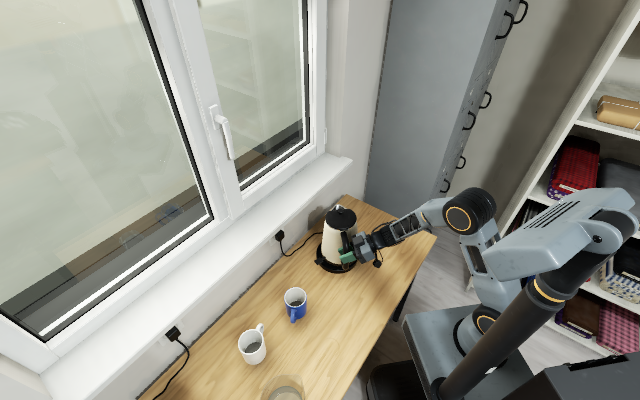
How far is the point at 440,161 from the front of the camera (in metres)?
1.493

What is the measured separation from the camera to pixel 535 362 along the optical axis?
5.790 ft

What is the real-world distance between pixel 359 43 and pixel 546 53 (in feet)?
3.525

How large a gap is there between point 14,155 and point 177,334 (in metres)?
1.801

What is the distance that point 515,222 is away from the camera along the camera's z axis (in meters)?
1.889

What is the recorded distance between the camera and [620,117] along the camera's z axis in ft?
3.746

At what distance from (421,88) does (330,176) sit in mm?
559

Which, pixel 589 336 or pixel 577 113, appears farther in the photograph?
pixel 589 336

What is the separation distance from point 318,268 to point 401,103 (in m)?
0.858

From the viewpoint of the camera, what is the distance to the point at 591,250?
369 millimetres

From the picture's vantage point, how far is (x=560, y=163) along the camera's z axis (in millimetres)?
1466

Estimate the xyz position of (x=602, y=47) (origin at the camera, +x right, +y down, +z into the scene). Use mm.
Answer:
(1247, -673, 1349)

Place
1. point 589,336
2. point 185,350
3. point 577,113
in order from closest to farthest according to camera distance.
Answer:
point 185,350 < point 577,113 < point 589,336

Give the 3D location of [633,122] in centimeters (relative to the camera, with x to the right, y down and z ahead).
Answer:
(115.8, -28.6, 112.9)

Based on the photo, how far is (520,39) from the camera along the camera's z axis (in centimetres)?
158.9

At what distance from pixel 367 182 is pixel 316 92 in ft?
2.609

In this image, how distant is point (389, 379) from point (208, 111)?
1.425 m

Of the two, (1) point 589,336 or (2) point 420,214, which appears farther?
(1) point 589,336

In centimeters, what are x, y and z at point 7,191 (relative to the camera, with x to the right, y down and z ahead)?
(-193.7, -5.3, 189.4)

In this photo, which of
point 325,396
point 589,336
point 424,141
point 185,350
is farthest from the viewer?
point 589,336

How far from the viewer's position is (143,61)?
7.281 ft

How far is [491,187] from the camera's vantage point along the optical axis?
6.983 ft

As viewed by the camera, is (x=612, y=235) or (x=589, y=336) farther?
(x=589, y=336)
